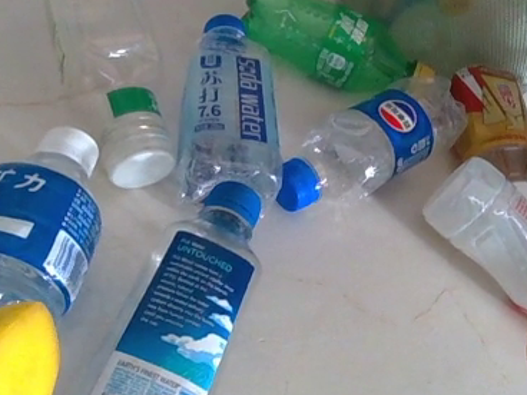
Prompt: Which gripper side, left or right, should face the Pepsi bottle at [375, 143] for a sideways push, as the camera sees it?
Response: right

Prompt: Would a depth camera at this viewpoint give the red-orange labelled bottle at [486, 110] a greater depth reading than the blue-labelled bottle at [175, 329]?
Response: yes

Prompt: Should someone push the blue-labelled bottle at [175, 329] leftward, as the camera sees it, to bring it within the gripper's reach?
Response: no

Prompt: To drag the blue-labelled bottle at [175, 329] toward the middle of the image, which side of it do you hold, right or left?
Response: right

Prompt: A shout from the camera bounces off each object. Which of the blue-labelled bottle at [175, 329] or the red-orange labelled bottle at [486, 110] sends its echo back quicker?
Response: the blue-labelled bottle

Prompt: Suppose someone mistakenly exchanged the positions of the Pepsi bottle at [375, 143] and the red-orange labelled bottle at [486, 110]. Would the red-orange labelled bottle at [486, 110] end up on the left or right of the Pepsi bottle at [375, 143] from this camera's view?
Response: left

